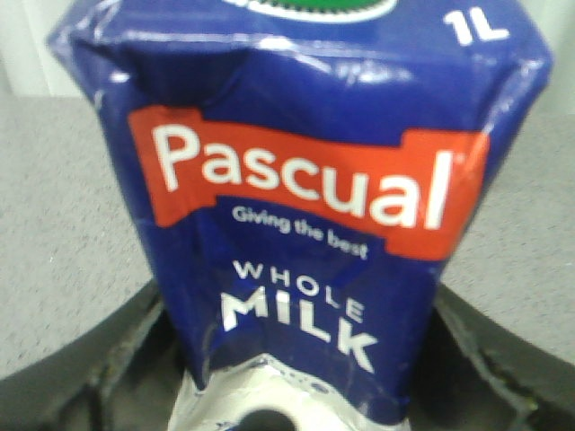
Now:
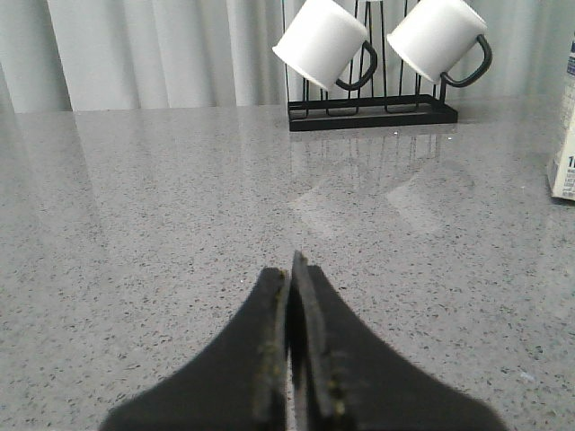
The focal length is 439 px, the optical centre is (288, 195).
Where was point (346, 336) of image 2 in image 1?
on the gripper
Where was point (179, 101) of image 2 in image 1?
[56, 87]
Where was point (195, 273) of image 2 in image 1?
out of view
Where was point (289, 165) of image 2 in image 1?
hidden
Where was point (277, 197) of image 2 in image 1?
out of view
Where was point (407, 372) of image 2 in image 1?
on the gripper
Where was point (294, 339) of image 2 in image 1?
on the gripper
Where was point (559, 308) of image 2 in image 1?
out of view
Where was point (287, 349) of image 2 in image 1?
on the gripper
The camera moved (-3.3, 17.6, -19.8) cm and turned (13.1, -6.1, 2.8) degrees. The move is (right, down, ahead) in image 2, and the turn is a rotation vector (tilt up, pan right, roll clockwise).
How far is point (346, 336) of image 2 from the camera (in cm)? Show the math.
In image 1: it moves with the camera, so can't triangulate
Estimated depth: about 8.1 cm
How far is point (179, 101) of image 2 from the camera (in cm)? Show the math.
In image 1: (56, 87)
Lens distortion: small
Without the rotation = (56, 87) rotated by (-13.1, 6.1, -2.8) degrees = (116, 202)
Parallax in y = 202 - 101 = 101 px
Pixels from centre = 202 - 195 = 7 px
Depth = (focal length * move down - pixels from centre * move ahead) / parallax = (439 * 17.6 - 7 * (-19.8)) / 101 = (7726.4 - (-138.6)) / 101 = 7865 / 101 = 77.9 cm
